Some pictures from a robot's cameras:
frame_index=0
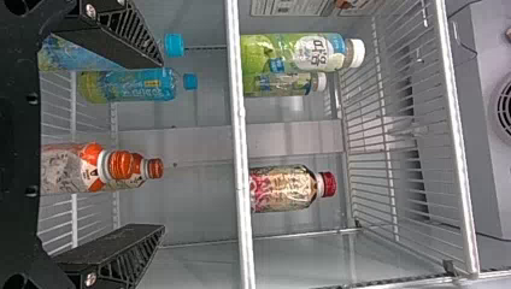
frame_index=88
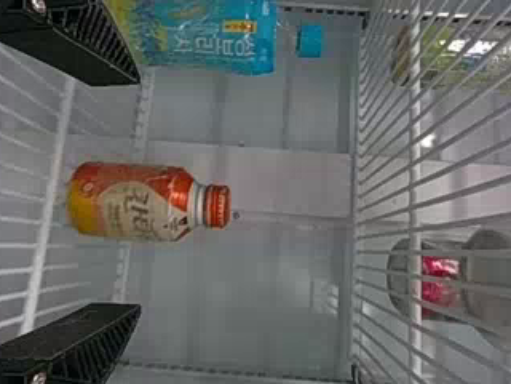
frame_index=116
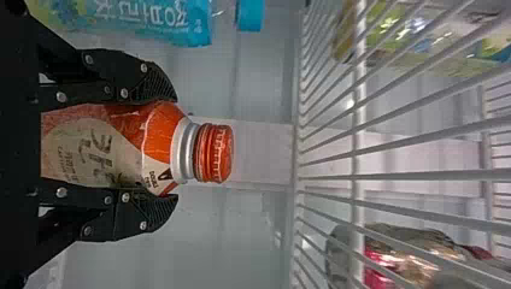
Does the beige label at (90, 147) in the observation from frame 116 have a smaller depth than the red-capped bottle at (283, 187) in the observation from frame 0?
yes

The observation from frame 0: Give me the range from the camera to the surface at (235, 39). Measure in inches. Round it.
about 12 inches

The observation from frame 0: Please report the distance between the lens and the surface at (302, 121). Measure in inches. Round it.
about 27 inches

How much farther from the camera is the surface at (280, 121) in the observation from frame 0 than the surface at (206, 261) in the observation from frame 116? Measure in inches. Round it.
13 inches

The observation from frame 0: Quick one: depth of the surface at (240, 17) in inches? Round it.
about 20 inches

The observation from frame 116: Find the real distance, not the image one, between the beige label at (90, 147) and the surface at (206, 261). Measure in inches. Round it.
about 10 inches

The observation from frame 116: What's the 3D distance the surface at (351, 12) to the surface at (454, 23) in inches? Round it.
about 3 inches

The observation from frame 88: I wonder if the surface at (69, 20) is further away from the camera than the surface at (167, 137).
no

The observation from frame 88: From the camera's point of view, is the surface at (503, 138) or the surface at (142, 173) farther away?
the surface at (503, 138)

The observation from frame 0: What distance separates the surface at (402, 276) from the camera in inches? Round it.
about 15 inches

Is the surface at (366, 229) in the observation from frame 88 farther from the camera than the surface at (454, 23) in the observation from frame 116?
yes

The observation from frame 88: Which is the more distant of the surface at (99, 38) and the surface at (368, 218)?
the surface at (368, 218)

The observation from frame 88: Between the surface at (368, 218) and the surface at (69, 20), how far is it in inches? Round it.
about 15 inches

